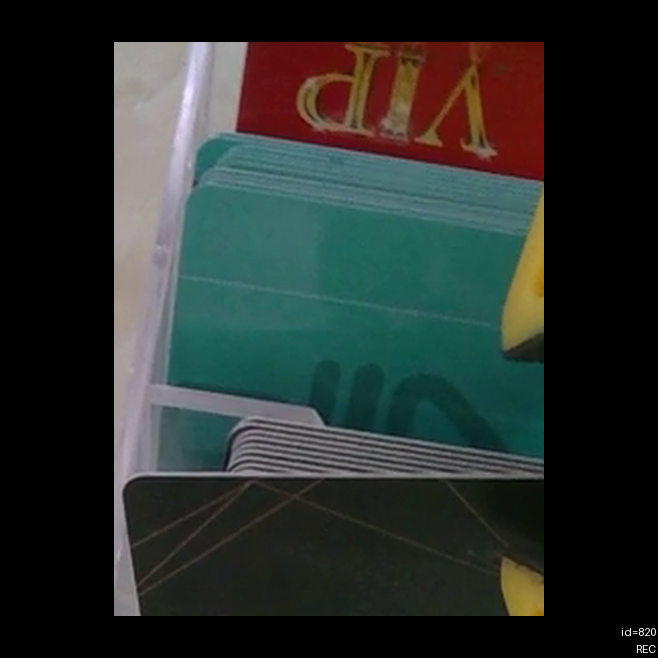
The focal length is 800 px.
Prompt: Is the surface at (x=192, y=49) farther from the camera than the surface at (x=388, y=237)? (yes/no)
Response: yes

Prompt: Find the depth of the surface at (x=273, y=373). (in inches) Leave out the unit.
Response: 3.9

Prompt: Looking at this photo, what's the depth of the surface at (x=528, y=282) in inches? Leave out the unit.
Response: 3.4

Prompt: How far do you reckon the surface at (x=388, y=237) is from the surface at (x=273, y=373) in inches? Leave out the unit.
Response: 0.8

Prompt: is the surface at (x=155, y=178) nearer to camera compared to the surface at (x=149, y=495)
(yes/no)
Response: no

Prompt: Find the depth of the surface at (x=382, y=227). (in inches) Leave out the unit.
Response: 3.7

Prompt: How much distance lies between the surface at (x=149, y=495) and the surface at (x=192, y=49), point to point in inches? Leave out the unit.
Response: 5.7

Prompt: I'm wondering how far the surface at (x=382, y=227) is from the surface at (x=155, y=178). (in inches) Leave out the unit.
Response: 4.0

